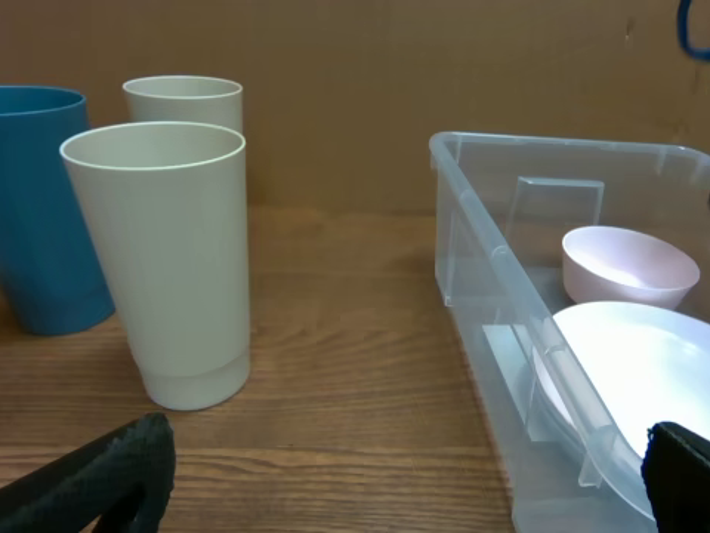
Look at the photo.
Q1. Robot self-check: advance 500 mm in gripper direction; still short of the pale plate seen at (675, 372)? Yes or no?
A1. no

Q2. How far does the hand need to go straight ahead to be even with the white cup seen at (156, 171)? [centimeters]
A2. approximately 14.8 cm

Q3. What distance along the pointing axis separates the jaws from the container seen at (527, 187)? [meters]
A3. approximately 0.386 m

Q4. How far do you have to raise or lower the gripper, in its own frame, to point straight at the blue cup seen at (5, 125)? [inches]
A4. up 1.0 in

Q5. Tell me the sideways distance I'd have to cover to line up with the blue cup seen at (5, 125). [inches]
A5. left 9.4 in

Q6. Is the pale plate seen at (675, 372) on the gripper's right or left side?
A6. right

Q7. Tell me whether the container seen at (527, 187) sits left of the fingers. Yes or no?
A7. no

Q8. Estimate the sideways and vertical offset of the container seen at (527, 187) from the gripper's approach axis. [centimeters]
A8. right 11.1 cm and down 6.4 cm

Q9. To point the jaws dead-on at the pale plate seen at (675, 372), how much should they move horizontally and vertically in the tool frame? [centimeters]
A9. right 19.2 cm and down 15.0 cm

